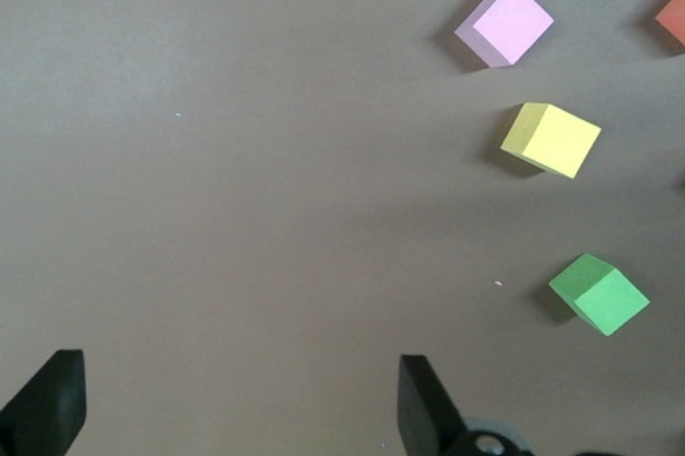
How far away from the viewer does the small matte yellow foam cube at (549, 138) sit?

Approx. 56 cm

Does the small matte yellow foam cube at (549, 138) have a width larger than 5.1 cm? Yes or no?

Yes

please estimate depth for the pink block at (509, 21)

Approx. 54 cm

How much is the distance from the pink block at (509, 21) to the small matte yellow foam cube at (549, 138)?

Approx. 13 cm

